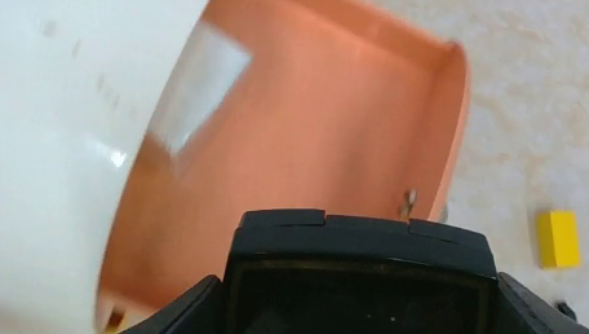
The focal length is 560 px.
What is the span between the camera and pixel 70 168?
211mm

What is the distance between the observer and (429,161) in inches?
10.55

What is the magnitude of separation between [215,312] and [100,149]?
0.350 feet

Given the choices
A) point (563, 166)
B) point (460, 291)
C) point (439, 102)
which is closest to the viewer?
point (460, 291)

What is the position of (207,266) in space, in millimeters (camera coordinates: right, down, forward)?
(-42, 48, 275)

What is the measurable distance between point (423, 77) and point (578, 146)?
287 millimetres

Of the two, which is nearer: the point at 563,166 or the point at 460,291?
the point at 460,291

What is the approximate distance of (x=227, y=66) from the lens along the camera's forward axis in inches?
9.91

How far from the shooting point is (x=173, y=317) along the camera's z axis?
0.11 m

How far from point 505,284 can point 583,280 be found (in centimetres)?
42.7

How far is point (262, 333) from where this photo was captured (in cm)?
12.8

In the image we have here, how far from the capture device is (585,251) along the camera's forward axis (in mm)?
491

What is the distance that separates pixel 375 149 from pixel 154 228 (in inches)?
4.82

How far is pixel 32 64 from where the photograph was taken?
0.703ft

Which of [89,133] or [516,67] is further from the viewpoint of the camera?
[516,67]

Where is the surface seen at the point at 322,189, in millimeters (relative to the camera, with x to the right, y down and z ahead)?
(15, 12, 295)

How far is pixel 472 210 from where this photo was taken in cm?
48.9

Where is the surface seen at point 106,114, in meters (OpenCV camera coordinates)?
(-0.067, -0.018, 0.212)

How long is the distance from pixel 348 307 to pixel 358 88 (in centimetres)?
20.8

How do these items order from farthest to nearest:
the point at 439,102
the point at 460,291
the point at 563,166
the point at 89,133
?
1. the point at 563,166
2. the point at 439,102
3. the point at 89,133
4. the point at 460,291

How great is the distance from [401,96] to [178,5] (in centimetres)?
14.2

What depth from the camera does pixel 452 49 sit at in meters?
0.30

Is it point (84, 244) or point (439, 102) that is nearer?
point (84, 244)
